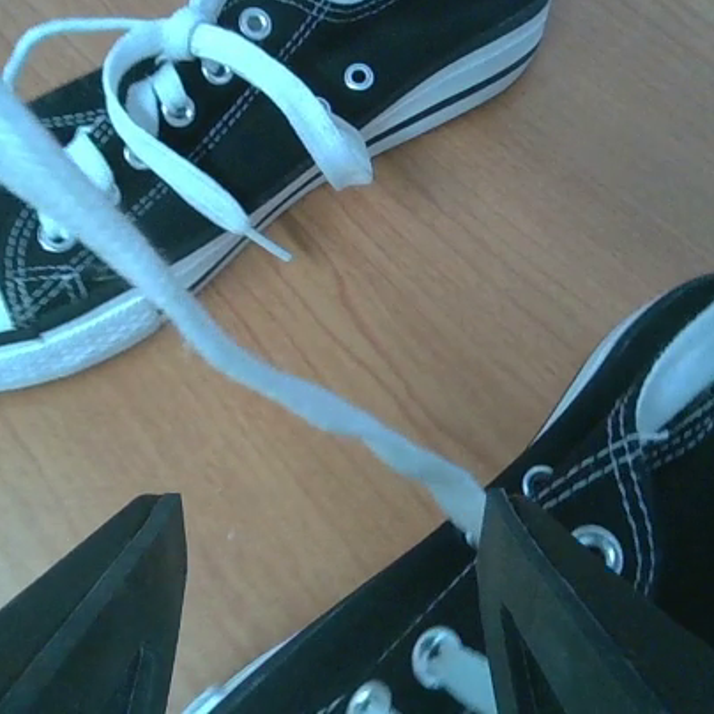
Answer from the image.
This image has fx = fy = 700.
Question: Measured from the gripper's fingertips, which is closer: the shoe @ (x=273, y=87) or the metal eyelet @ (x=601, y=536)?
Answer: the metal eyelet

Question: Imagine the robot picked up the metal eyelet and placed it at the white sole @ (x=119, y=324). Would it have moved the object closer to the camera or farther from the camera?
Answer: farther

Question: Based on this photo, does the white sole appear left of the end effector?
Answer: yes

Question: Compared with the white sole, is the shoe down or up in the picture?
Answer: up

